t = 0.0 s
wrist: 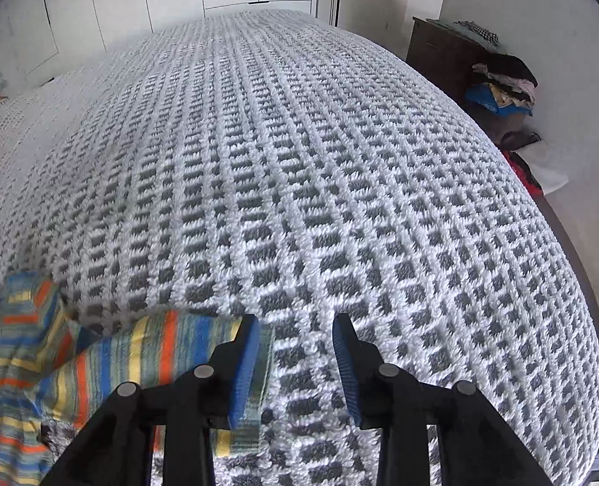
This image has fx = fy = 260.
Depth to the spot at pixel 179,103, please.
I'd estimate 42.4 centimeters.
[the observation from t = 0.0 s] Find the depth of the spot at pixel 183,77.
Roughly 50.5 centimeters.
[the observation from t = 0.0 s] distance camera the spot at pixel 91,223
Close to 27.4 centimeters.
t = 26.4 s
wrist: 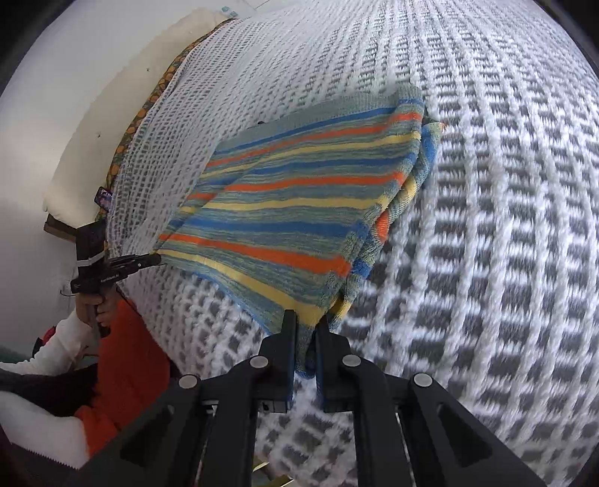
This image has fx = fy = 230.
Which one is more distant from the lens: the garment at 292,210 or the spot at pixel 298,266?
The garment at 292,210, by depth.
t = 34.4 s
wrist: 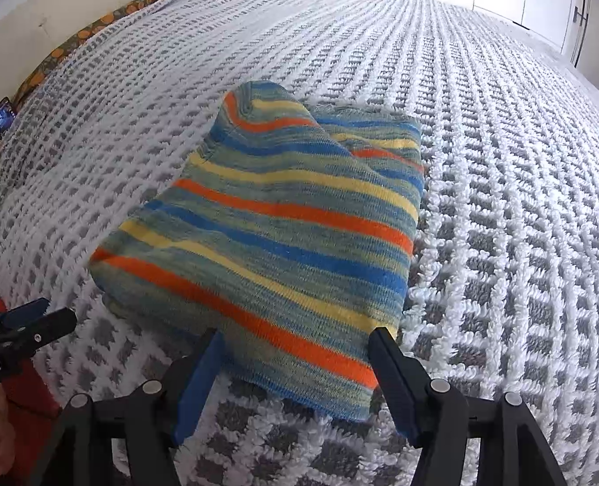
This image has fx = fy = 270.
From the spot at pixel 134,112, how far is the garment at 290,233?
Approximately 39.5 centimeters.
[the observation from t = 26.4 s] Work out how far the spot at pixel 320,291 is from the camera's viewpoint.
About 11.6 centimeters.
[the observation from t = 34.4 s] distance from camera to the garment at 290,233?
The camera is 15.8 centimeters from the garment at 290,233.
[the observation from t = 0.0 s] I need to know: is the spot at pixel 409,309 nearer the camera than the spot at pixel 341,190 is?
Yes
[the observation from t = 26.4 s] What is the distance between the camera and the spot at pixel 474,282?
Its depth is about 10.7 centimeters.
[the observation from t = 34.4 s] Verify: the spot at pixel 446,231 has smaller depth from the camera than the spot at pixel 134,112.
Yes
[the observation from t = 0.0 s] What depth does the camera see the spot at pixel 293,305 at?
The depth is 22.9 centimeters.
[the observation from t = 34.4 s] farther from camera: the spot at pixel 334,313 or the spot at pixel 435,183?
Probably the spot at pixel 435,183.
